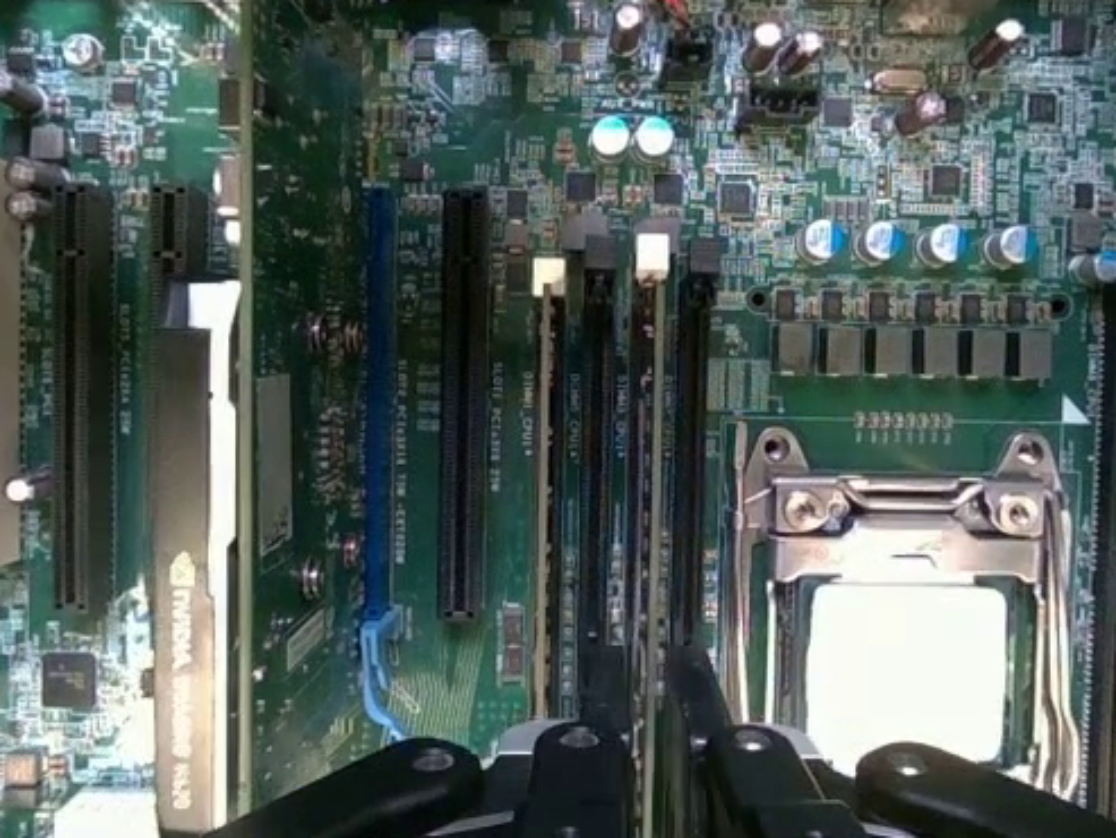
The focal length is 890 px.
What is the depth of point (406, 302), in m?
0.193
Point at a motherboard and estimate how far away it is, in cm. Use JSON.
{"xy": [940, 118], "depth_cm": 19.1}
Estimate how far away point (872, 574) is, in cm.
19.0
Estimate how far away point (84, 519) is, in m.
0.186
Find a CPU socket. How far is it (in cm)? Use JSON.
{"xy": [908, 599], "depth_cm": 18.9}
